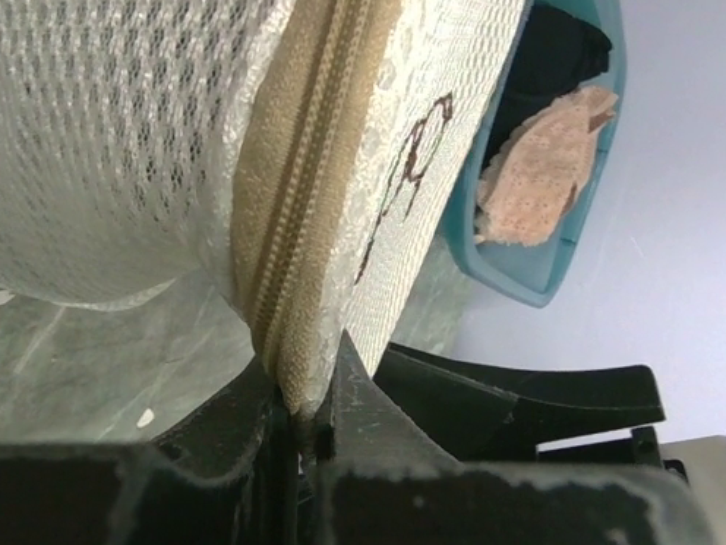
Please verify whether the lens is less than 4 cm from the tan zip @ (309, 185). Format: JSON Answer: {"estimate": false}
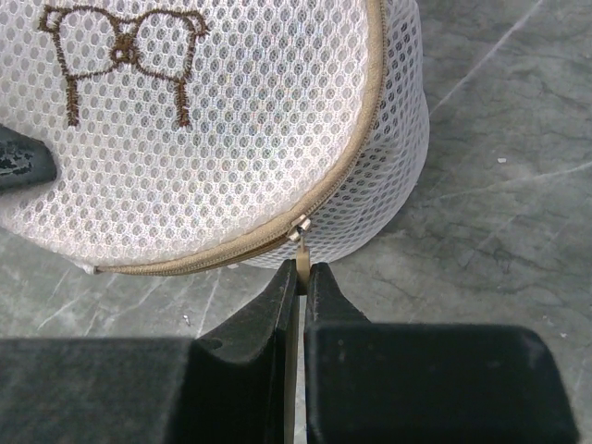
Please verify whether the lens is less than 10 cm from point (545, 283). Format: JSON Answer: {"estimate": false}
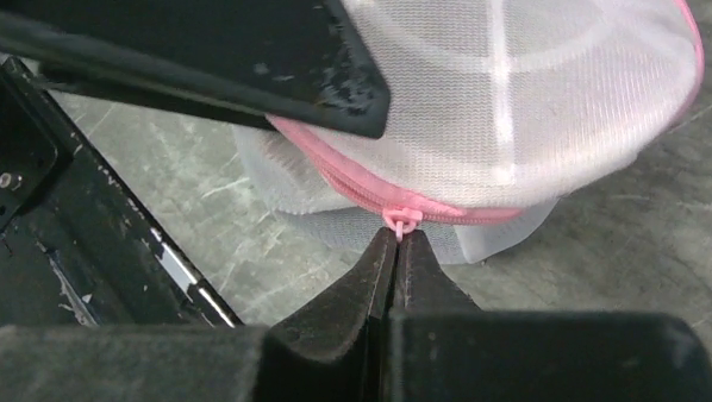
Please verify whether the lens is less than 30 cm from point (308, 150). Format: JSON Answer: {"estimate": true}
